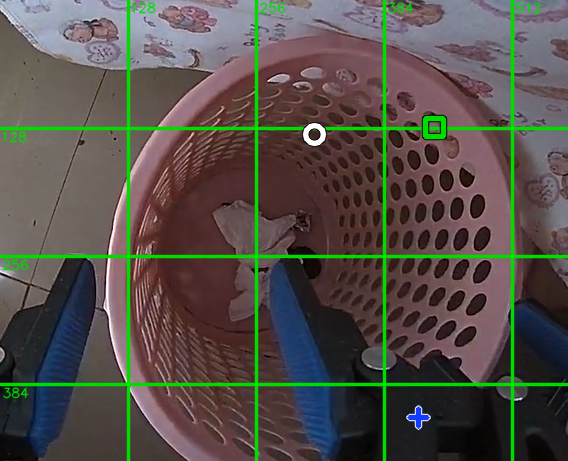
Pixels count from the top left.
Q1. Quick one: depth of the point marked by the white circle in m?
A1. 0.352 meters

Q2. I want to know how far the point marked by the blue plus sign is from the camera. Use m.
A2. 0.072 meters

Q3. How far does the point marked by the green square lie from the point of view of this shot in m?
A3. 0.284 meters

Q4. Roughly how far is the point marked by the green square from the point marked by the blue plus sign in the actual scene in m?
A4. 0.243 meters

